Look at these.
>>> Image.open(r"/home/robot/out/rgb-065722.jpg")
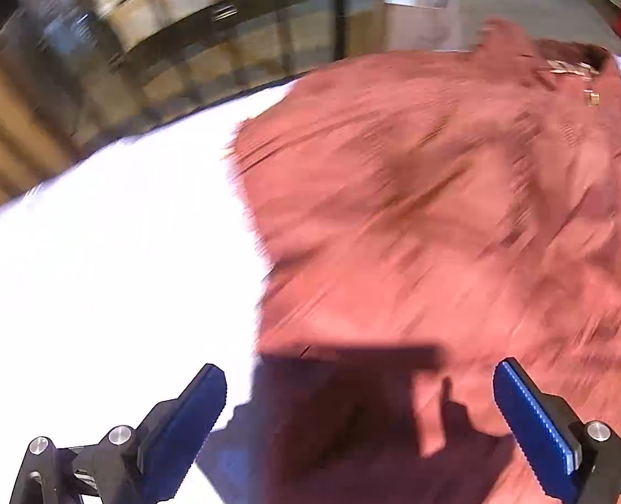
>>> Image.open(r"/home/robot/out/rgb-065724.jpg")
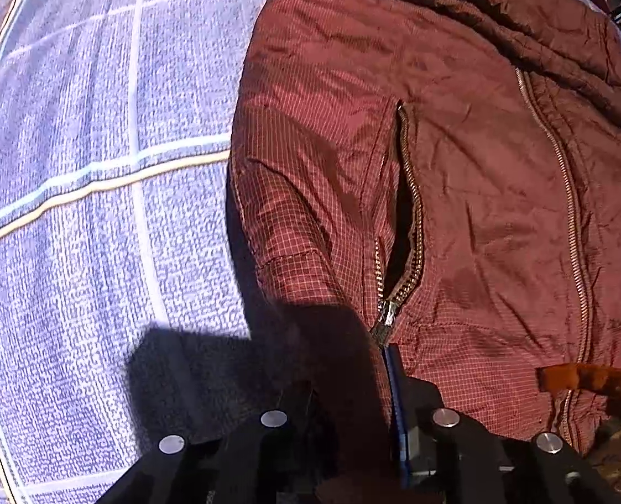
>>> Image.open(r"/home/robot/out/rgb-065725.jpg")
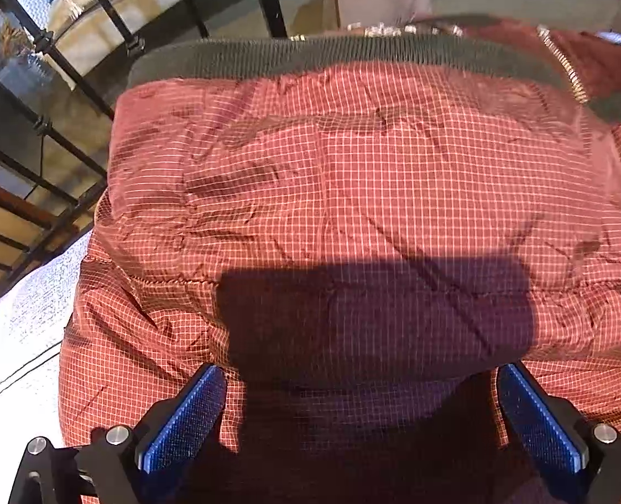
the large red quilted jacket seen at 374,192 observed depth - 97mm
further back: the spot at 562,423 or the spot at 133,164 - the spot at 133,164
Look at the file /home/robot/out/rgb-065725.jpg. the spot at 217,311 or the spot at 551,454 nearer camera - the spot at 551,454
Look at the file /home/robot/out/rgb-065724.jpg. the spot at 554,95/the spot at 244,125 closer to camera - the spot at 244,125
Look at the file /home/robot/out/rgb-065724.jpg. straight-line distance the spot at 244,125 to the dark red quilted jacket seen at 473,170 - 149mm
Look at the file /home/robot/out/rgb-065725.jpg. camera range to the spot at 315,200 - 100mm
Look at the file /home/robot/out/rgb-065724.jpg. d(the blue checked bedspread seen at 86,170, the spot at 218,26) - 153mm
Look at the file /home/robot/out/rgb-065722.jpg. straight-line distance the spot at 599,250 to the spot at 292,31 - 1179mm
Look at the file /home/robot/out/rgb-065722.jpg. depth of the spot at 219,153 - 247mm
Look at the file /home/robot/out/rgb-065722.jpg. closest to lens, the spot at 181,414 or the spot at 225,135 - the spot at 181,414
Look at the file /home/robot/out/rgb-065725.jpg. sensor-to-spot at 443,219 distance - 94mm
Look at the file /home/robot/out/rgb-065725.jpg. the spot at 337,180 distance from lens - 99mm
